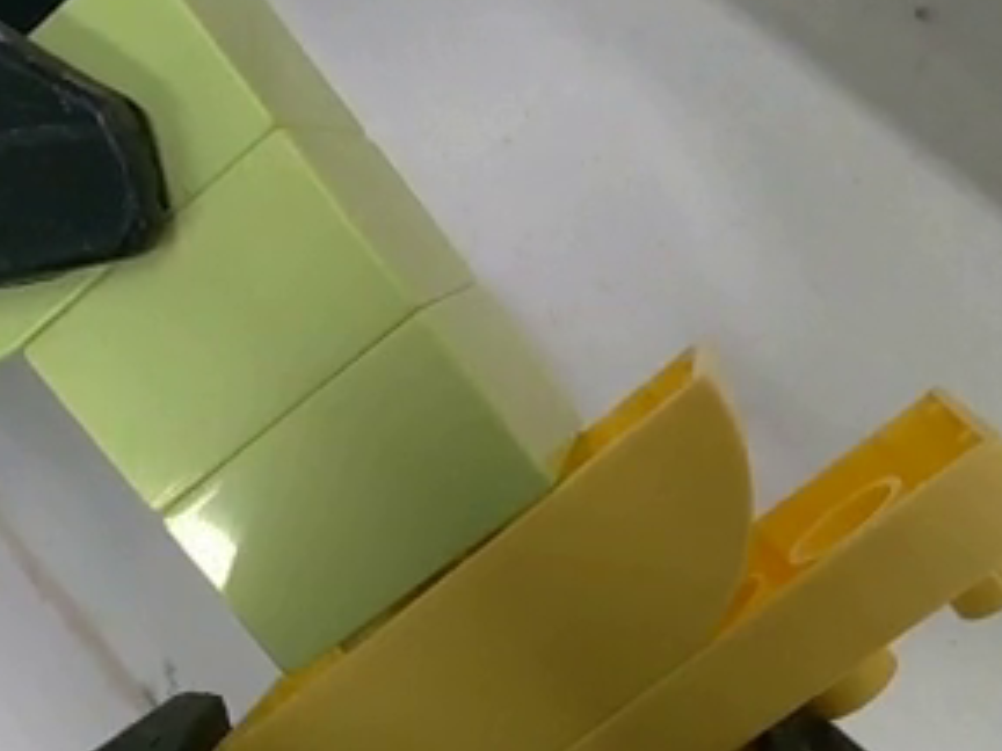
If you slide a sheet of paper up over the printed photo from its bottom edge, which of the light green lego at pixel column 443, row 432 or the green brick at pixel column 311, row 248 gets hidden first?
the light green lego
Cropping away the lower part of the picture bit by bit, which of the light green lego at pixel column 443, row 432 or the yellow lego at pixel column 600, row 665 is the last to remain?
the light green lego
To make space for a caption beside the yellow lego at pixel column 600, row 665, away from the light green lego at pixel column 443, row 432, should the image be padded on the right or left edge?
right
From the camera's view, can you rule out the yellow lego at pixel column 600, row 665 being to the left of the light green lego at pixel column 443, row 432?
yes
